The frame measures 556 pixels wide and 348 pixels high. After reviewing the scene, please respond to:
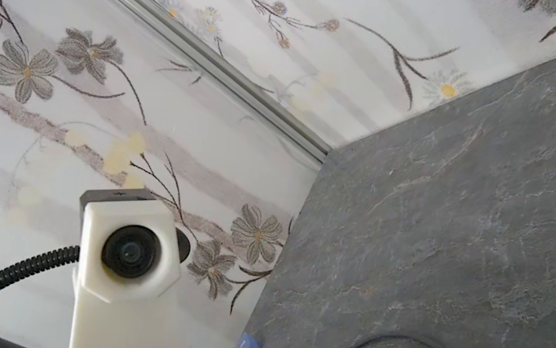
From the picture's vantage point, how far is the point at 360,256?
59.1 cm

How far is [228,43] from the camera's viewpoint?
0.830 meters

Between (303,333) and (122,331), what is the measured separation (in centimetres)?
47.5

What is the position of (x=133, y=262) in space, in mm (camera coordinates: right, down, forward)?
(-52, 30, 155)

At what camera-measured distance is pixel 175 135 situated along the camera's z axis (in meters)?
0.819

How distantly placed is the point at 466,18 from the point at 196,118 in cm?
46.1

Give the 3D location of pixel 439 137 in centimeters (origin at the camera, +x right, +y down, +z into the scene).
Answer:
(20.3, -4.0, 60.8)

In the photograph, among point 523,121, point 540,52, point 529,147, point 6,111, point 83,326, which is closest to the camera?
point 83,326

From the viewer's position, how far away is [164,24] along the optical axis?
829mm

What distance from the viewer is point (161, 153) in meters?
0.796

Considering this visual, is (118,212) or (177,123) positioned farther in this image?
(177,123)

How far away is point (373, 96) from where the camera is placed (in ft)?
2.520

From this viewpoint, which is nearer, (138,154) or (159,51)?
(138,154)

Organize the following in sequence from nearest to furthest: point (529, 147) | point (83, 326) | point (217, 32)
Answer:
1. point (83, 326)
2. point (529, 147)
3. point (217, 32)

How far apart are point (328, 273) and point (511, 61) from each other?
332 millimetres

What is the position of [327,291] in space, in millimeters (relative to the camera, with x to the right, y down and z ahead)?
(65, 150, 608)

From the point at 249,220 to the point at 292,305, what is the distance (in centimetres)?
23.1

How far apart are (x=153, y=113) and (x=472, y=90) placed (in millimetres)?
508

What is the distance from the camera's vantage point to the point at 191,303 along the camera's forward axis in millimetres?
783

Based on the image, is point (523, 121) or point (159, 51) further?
point (159, 51)

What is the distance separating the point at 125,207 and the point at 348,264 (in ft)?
1.601

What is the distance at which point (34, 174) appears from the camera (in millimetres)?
698

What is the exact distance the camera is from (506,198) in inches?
17.72
